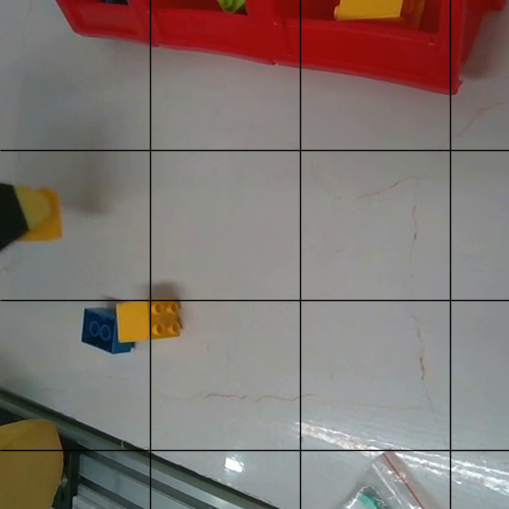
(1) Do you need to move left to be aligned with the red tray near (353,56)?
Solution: Nope.
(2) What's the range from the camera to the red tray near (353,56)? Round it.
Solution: Around 26 cm.
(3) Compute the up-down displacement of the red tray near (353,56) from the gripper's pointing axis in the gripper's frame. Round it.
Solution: Shift 7 cm up to line up.
